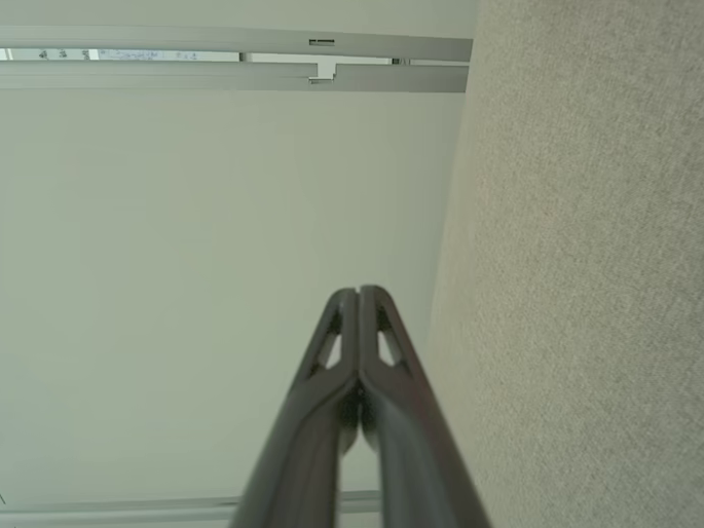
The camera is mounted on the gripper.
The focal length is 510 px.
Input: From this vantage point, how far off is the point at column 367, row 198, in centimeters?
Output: 82.6cm
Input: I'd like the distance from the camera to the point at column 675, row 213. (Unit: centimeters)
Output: 18.3cm
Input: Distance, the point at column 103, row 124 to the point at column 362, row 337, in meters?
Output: 0.767m
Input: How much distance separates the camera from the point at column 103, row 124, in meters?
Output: 0.728m
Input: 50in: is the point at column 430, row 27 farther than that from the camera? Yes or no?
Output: no
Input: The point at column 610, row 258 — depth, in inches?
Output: 8.6in
